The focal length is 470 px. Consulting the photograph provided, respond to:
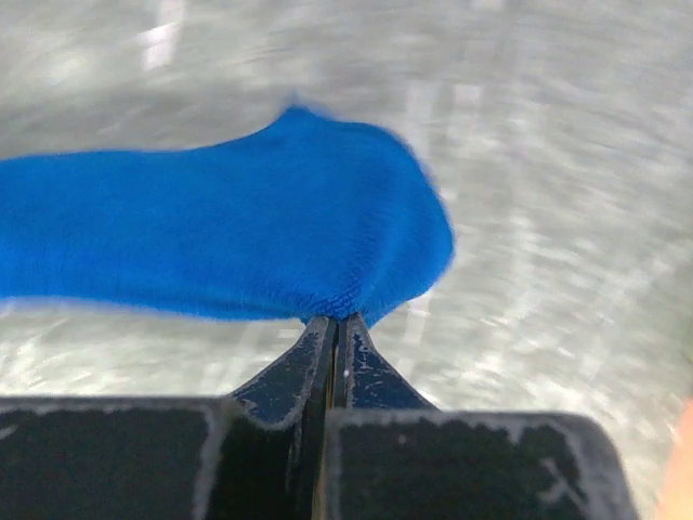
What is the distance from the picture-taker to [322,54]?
338mm

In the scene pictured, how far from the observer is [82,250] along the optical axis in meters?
0.24

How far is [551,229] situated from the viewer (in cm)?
41.1

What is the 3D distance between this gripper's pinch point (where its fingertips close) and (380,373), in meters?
0.06

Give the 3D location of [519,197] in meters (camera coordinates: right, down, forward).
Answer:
(0.149, -0.054, 0.398)

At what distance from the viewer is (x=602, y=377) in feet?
1.46

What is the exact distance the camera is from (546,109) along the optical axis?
39.8 centimetres

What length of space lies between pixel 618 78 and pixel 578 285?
0.635 feet

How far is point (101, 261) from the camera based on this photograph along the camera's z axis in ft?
0.79

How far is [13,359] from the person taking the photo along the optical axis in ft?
0.97

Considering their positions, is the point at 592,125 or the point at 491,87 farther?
the point at 592,125

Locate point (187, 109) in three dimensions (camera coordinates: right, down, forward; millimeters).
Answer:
(-105, -100, 314)

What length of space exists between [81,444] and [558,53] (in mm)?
458

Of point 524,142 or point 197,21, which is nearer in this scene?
point 197,21

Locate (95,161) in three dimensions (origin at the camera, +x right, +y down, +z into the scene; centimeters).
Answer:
(-14.5, -5.7, 27.3)

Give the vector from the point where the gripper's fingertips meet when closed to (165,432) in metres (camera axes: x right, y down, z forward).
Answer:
(-0.012, -0.006, -0.116)

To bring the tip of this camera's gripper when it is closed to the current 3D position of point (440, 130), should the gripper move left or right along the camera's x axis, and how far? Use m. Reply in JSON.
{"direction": "right", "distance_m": 0.076}

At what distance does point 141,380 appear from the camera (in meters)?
0.32

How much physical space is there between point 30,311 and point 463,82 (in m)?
0.35

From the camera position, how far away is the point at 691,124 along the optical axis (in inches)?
17.73

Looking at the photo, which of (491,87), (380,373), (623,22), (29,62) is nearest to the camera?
(380,373)

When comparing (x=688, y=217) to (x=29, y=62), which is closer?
(x=29, y=62)

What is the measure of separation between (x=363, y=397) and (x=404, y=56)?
332mm

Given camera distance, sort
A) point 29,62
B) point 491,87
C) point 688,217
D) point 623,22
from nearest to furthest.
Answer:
point 29,62 < point 491,87 < point 623,22 < point 688,217

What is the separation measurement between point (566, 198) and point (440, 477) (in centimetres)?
43.4

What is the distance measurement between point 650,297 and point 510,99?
9.79 inches

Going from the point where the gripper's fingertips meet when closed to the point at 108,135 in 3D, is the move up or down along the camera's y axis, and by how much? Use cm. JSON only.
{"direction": "up", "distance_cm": 9.8}
